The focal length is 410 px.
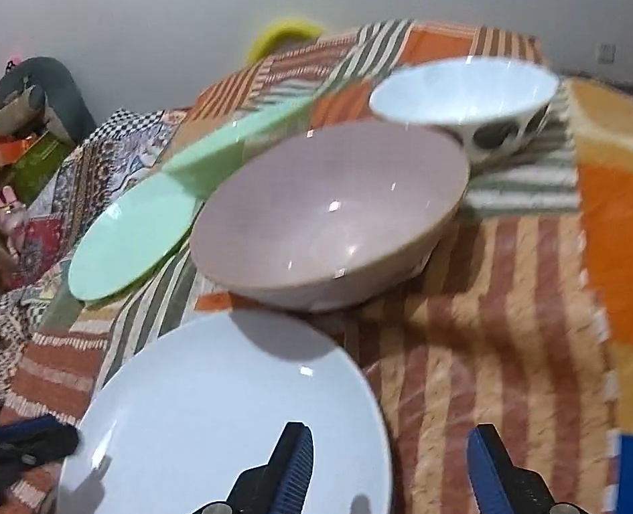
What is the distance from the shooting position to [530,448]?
141 mm

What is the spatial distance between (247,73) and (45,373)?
699 mm

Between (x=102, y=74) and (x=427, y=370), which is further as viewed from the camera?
(x=102, y=74)

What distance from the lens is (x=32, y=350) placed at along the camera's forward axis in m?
0.358

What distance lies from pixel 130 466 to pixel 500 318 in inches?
8.19

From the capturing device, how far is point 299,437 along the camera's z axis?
0.336ft

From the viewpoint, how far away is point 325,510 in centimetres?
14.5

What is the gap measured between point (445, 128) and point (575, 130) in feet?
0.404

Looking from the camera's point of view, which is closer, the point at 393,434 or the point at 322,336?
the point at 393,434

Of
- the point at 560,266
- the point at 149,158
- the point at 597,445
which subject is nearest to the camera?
the point at 597,445

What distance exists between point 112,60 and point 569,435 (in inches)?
73.89

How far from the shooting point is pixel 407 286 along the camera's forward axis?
0.679 feet

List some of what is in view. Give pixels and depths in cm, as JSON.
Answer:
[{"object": "white patterned bowl", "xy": [467, 96], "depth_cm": 32.9}]

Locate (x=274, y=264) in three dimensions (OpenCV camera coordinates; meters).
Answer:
(-0.026, 0.004, 0.261)

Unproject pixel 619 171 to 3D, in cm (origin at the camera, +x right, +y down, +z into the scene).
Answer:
(20.1, -7.0, 22.6)

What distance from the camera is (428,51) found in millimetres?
617

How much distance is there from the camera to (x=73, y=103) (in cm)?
143.4

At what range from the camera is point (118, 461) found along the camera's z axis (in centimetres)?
20.0
